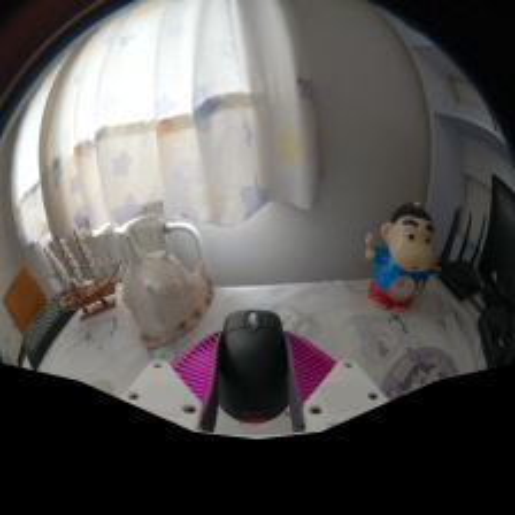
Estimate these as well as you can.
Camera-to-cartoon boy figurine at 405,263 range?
28.3 centimetres.
